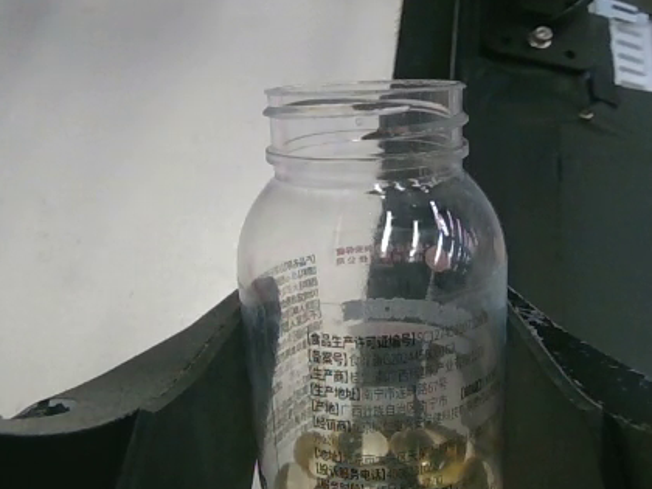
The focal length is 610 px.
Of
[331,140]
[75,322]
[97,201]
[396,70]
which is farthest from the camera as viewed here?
[396,70]

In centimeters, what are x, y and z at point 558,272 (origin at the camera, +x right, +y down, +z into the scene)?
(11.9, 1.4, 30.3)

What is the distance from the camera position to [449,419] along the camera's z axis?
0.355 ft

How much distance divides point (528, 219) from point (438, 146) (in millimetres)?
230

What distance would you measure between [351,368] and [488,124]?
0.258 meters

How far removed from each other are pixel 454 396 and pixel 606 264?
23.6 centimetres

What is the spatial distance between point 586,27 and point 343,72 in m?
0.159

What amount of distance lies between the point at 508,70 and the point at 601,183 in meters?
0.085

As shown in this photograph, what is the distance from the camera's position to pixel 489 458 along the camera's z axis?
117 millimetres

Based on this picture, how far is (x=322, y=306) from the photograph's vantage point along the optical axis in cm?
10.4

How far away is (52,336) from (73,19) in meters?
0.168

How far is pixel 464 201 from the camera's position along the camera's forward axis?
0.106m

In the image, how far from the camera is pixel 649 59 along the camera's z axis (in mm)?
365

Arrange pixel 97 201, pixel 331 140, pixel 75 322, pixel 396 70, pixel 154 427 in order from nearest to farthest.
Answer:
1. pixel 154 427
2. pixel 331 140
3. pixel 75 322
4. pixel 97 201
5. pixel 396 70

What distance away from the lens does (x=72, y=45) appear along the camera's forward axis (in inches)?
12.65

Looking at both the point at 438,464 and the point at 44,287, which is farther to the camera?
the point at 44,287

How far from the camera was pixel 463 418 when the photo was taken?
11.0 cm

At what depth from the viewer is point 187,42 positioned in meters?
0.330

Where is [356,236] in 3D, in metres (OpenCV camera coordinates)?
(0.005, -0.001, 0.101)

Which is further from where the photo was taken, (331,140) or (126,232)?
(126,232)

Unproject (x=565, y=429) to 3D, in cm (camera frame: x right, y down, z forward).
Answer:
(3.2, 2.5, 7.9)

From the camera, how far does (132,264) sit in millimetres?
283
